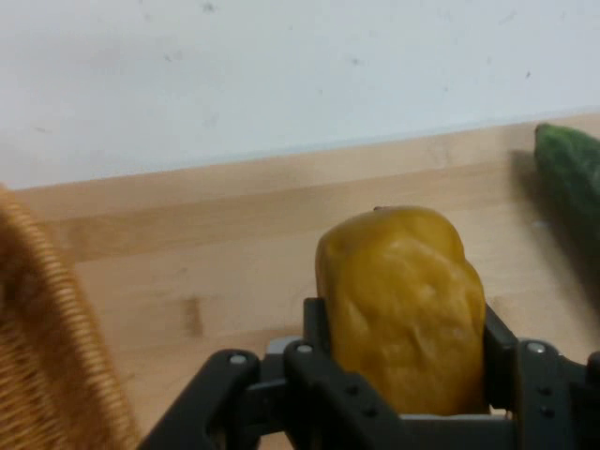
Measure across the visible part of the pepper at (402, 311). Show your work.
True size ≈ 4.2 cm
Edge pixels: (327, 311), (484, 311)
Size in pixels = 484 − 327 = 157 px
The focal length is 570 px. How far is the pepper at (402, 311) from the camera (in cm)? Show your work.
Distance from the camera = focal length × true size ÷ size in pixels = 570 × 4.2 ÷ 157 = 15.2 cm
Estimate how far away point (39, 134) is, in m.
0.329
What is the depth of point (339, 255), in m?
0.161
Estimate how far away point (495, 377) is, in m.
0.146
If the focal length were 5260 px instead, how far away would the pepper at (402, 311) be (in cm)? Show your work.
Distance from the camera = focal length × true size ÷ size in pixels = 5260 × 4.2 ÷ 157 = 140.7 cm
